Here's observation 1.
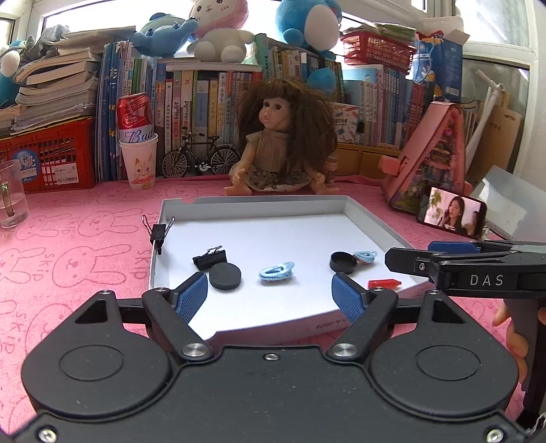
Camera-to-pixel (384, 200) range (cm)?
It's roughly 52.5 cm from the lens.
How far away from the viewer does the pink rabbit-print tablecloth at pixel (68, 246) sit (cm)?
About 25.8 cm.
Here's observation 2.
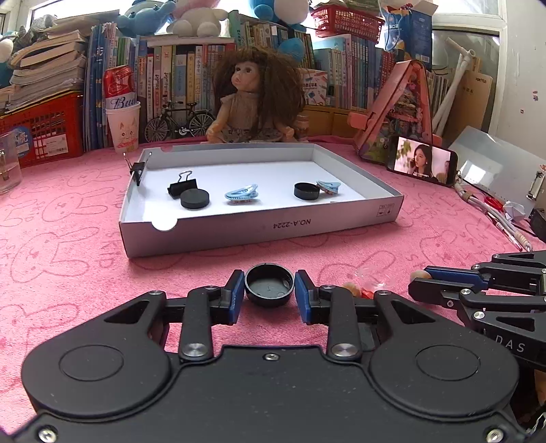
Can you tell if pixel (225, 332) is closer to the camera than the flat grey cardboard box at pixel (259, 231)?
yes
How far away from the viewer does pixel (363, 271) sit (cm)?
Looks like 20.8 cm.
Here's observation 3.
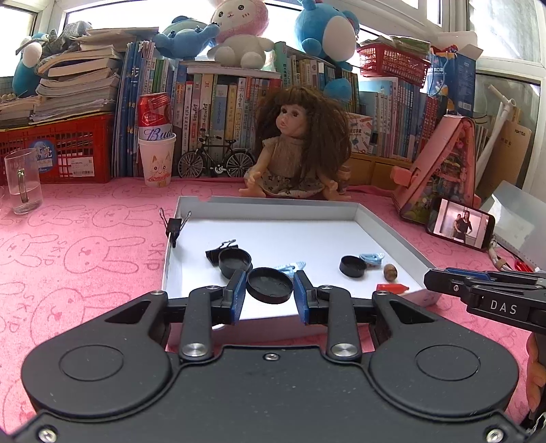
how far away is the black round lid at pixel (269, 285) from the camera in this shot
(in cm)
16.2 cm, roughly.
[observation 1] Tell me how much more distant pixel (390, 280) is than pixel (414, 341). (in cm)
By about 20.6 cm.
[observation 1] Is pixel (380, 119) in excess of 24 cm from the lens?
yes
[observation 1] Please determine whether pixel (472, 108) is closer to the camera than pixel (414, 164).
no
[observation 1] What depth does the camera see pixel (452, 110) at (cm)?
I'd say 36.6 cm.
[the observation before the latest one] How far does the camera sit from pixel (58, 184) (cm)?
Depth: 30.3 cm.
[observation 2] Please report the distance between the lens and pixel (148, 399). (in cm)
3.9 cm, roughly.
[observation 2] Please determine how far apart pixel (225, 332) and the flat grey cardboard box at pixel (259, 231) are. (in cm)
They're about 9.8 cm apart.
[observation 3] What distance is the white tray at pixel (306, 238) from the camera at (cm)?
35.5 cm from the camera.
